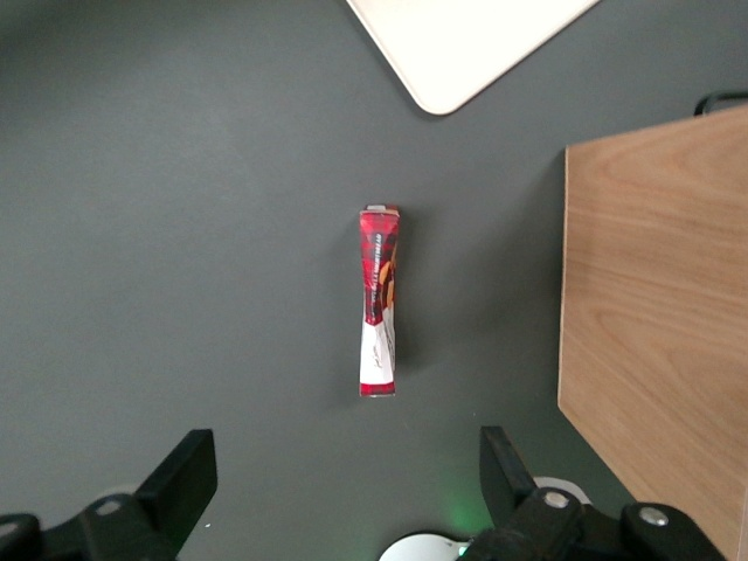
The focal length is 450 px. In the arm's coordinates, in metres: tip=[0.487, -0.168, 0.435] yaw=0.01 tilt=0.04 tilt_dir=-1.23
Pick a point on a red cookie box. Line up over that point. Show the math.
Red cookie box: at (379, 302)
Going straight down, the gripper lands at: (361, 258)
Gap right in the image: about 0.021 m
Gap up in the image: about -0.033 m
Image right, in the arm's axes = (cos(yaw), sin(yaw)) = (cos(0.01), sin(0.01)) = (1.000, 0.010)
Image up, in the arm's axes = (-sin(yaw), cos(yaw)) = (-0.010, 1.000)
Move = gap right * image right + gap up * image up = 0.021 * (1.000, 0.010) + (-0.033) * (-0.010, 1.000) = (0.021, -0.033) m
Target = tip + move = (0.487, -0.168) + (0.021, -0.033) = (0.508, -0.201) m
Length of the move = sqrt(0.021^2 + (-0.033)^2) = 0.039 m
Lined up already (within 0.02 m)? 0.039 >= 0.02, so no
